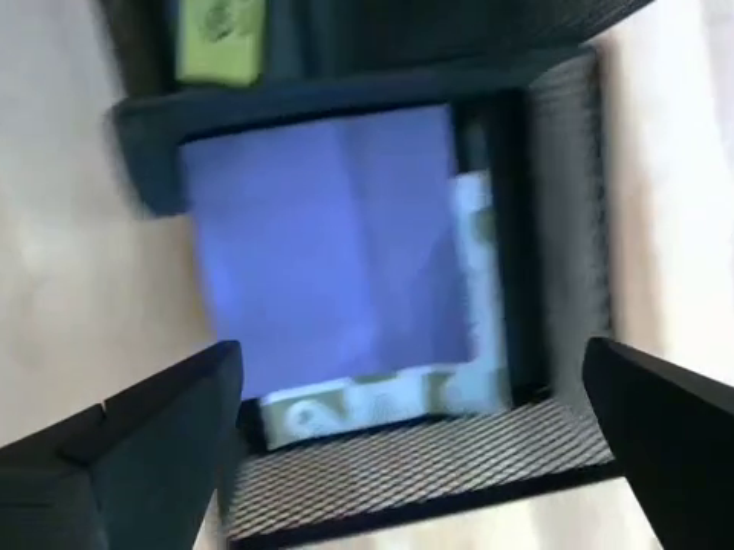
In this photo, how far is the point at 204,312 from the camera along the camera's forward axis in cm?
15.9

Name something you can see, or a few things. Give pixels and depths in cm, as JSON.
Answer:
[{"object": "white patterned packet", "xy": [379, 401], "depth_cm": 17.0}, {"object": "purple notepad", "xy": [326, 243], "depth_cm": 14.4}]

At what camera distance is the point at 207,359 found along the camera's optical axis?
9.4cm

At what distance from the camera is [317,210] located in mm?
142

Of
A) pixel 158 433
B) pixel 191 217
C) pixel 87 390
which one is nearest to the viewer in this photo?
pixel 158 433

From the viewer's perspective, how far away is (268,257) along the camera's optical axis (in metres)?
0.14

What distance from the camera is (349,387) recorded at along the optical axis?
0.17 m

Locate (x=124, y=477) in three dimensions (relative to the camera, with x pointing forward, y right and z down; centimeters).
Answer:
(6.4, -3.2, 2.6)

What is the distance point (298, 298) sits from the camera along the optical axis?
5.70 inches

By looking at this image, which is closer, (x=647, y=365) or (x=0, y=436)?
(x=647, y=365)

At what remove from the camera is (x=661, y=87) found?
15.6 centimetres

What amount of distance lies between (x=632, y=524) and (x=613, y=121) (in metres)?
0.15

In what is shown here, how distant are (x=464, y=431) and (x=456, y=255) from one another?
6.3cm

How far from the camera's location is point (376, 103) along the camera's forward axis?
13.9 centimetres

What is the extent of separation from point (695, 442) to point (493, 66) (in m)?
0.10

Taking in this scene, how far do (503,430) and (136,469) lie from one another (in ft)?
0.43

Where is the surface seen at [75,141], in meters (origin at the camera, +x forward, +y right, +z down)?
(0.147, -0.086, -0.039)

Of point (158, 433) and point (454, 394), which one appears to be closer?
point (158, 433)
